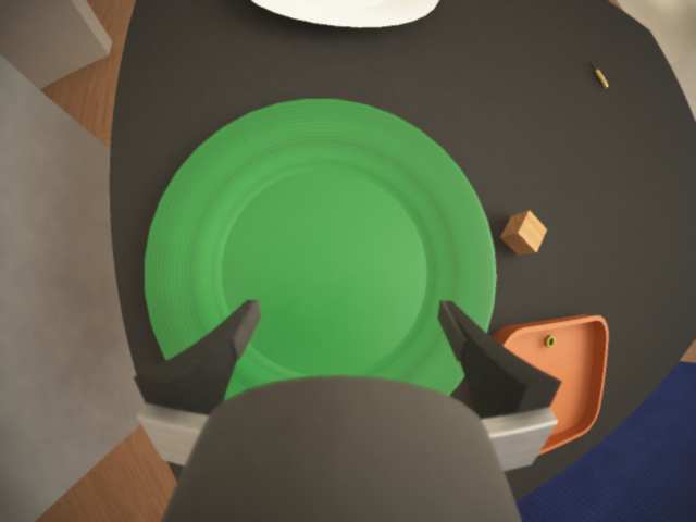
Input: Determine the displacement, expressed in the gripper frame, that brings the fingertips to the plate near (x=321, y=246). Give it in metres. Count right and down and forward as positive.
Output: (-0.019, -0.008, +0.069)
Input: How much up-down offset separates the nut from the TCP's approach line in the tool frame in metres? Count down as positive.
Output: +0.071
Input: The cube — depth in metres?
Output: 0.203
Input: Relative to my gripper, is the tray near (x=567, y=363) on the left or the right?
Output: right
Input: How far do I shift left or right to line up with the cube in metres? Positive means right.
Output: +0.127
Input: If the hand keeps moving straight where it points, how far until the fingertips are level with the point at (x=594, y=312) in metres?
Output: 0.091
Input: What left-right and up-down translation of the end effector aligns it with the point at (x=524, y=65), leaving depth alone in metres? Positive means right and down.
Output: (+0.187, -0.179)
